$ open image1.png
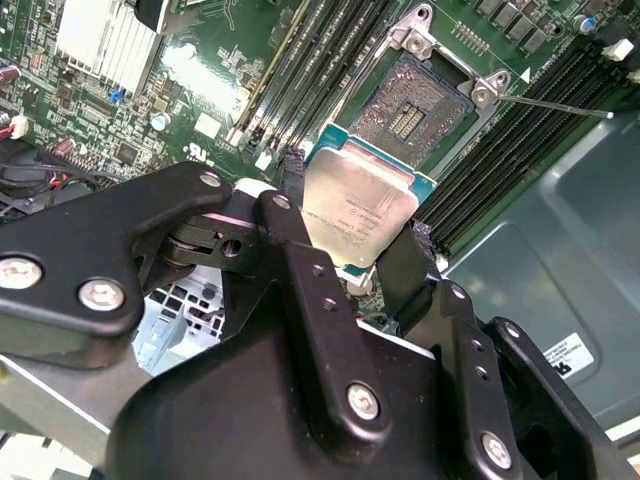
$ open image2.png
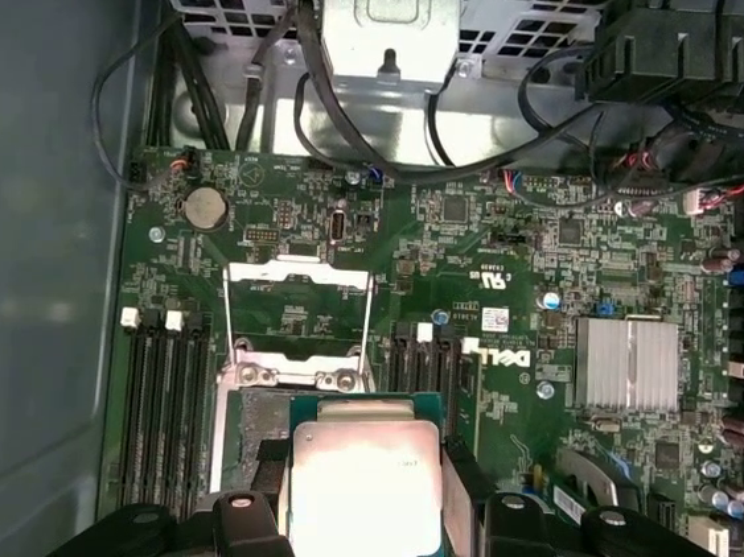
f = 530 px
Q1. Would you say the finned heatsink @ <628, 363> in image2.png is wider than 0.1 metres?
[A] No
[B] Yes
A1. [A]

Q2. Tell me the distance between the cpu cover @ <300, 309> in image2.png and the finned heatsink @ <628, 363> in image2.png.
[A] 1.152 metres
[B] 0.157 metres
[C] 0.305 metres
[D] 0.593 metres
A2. [B]

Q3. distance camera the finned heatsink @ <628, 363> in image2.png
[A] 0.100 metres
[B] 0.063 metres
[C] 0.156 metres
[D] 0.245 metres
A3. [D]

